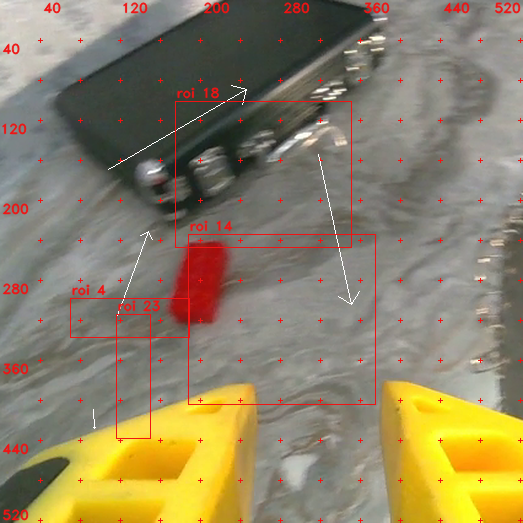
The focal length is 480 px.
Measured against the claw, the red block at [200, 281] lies left.
